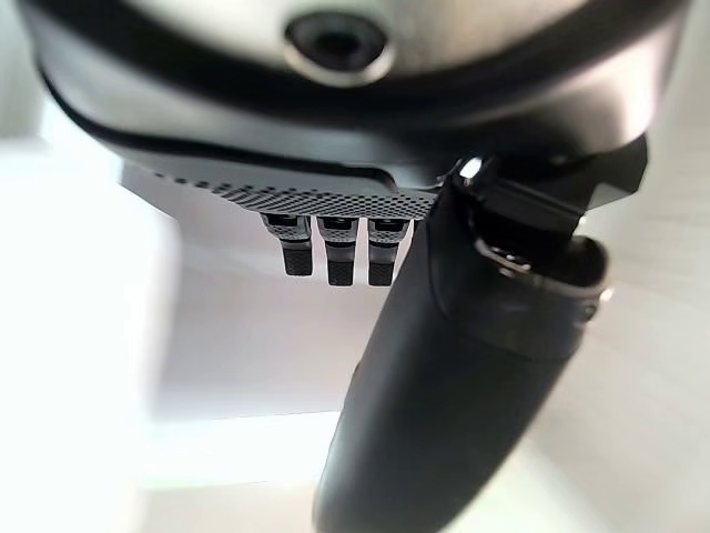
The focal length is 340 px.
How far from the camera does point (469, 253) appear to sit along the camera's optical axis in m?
0.067

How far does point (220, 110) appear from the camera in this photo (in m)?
0.054

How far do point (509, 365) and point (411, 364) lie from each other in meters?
0.021

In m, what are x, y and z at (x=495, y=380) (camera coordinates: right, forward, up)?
(0.026, 0.072, -0.021)

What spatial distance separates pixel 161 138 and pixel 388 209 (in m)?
0.067

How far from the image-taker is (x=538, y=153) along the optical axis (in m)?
0.065

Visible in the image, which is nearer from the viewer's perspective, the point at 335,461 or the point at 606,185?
the point at 606,185

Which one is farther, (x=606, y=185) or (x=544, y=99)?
(x=606, y=185)

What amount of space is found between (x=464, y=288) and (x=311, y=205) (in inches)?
3.65

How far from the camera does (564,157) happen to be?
65 millimetres

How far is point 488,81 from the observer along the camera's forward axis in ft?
0.159

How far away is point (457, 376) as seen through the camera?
7.2cm

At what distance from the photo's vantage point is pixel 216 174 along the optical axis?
10.5cm

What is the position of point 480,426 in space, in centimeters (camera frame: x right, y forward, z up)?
(2.5, 7.7, -3.4)

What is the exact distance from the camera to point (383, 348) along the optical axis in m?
0.082

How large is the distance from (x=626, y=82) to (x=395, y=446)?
0.085 m

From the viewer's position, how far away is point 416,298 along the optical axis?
2.94 inches

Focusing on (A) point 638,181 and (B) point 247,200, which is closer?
(A) point 638,181

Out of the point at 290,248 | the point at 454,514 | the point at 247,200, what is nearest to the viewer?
the point at 454,514

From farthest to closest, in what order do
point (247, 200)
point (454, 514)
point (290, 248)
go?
point (290, 248) → point (247, 200) → point (454, 514)

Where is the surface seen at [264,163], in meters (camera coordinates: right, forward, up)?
(-0.026, 0.083, 0.028)

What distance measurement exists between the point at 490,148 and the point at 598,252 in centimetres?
3.5

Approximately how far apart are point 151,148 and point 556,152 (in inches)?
3.84
